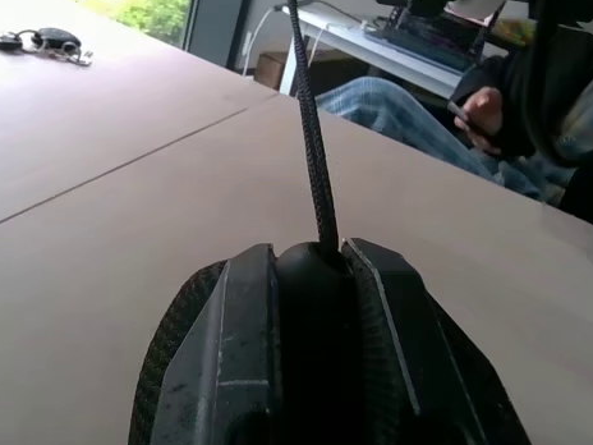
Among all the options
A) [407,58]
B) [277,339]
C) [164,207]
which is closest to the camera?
[277,339]

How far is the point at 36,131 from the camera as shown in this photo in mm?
356

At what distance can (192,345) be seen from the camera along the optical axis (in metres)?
0.067

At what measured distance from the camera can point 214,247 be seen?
0.304 meters

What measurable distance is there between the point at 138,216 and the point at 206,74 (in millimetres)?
327

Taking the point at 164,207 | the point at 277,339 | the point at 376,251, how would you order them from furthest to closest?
the point at 164,207, the point at 376,251, the point at 277,339

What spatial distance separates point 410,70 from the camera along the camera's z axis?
1.165 meters

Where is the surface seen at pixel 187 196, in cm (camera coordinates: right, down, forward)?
(-7.6, -1.8, 34.5)

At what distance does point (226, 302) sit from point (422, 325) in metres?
0.027

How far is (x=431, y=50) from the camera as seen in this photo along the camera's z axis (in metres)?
1.276

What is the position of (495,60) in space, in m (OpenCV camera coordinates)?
(0.376, -0.308, 0.980)

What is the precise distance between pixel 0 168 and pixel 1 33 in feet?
0.905

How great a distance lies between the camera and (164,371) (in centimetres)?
6.8

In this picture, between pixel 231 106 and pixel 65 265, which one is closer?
pixel 65 265

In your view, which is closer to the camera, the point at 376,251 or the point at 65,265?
the point at 376,251

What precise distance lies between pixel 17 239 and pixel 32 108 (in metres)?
0.175

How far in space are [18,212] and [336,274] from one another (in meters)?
0.252

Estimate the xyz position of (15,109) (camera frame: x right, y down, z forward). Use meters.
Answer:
(-0.218, -0.088, 0.374)

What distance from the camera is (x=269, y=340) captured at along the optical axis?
0.064 metres

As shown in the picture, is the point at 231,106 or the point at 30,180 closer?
the point at 30,180

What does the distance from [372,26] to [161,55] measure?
95.8 centimetres

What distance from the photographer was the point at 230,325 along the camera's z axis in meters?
0.067

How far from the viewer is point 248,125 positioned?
489 millimetres
